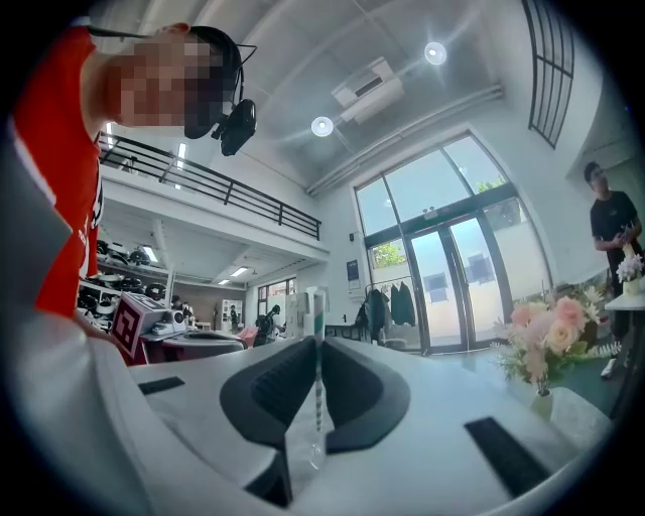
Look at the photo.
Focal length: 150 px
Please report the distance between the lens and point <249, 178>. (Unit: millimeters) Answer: roughly 3241 millimeters
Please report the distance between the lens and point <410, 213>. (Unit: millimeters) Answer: roughly 3200 millimeters
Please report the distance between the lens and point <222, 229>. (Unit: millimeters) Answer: roughly 2328 millimeters
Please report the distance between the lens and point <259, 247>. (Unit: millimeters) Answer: roughly 3020 millimeters
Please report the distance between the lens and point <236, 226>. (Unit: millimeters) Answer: roughly 2525 millimeters
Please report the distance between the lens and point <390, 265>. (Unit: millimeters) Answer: roughly 3319 millimeters
